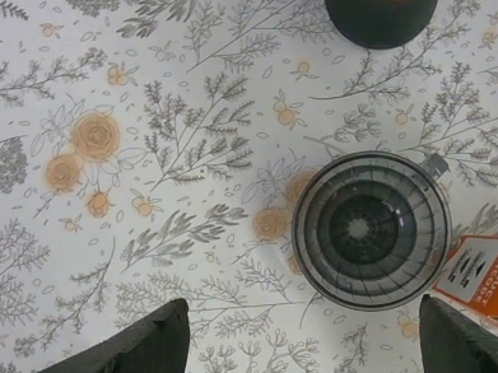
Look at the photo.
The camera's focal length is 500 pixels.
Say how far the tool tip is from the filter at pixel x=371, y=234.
I estimate 10.2 in.
